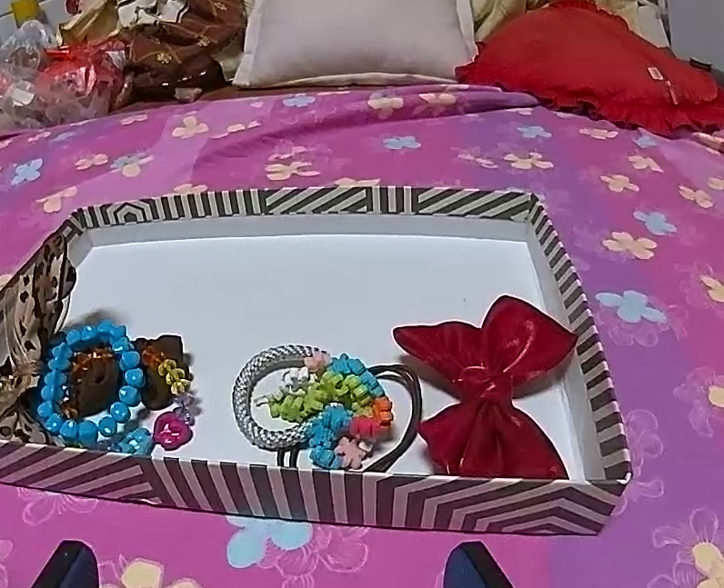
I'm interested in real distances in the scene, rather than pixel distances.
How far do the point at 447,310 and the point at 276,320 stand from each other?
96 mm

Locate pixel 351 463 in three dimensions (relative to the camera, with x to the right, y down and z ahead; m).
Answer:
(-0.004, 0.069, 0.224)

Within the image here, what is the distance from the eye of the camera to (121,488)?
20.3 centimetres

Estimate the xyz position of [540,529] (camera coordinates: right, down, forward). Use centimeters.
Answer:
(7.2, 8.6, 19.5)

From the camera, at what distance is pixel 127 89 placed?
0.930 m

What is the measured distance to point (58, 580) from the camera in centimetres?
8.0

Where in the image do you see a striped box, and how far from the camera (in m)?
(257, 483), 0.189 m

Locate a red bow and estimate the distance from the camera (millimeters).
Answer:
(485,386), 237 millimeters

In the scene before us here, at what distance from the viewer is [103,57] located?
918mm

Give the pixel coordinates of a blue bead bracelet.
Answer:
(87, 395)

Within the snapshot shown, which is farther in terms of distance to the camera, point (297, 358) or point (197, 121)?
point (197, 121)

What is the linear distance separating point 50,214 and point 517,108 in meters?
0.542

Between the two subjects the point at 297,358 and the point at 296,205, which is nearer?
the point at 297,358

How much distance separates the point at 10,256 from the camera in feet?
1.357

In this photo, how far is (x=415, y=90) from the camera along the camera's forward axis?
2.052 feet

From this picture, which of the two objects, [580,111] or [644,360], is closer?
[644,360]

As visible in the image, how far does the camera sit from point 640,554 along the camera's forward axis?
0.619ft

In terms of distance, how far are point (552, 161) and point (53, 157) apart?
56.0 cm

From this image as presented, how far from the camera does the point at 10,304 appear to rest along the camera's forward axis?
30.2 centimetres

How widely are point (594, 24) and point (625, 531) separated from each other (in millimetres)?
800
